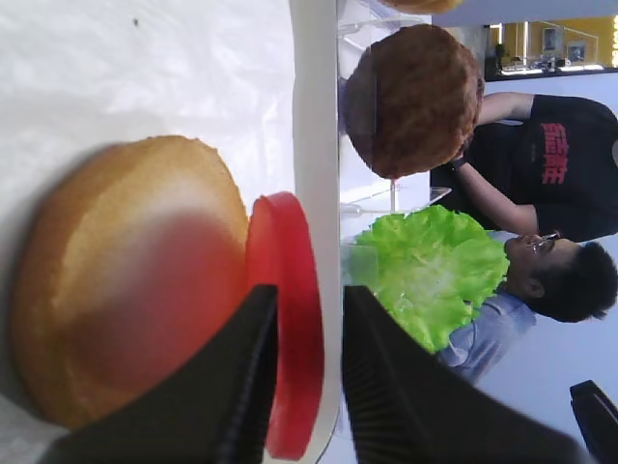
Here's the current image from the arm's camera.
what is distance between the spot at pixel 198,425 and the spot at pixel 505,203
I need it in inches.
Roughly 64.4 in.
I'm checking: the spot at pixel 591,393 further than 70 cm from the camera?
No.
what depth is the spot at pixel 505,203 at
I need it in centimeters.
Roughly 155.8 cm.
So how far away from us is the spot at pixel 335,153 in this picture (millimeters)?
Roughly 259 mm.
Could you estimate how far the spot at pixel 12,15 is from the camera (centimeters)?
Roughly 11.8 cm.
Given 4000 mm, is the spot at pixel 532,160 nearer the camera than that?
Yes.
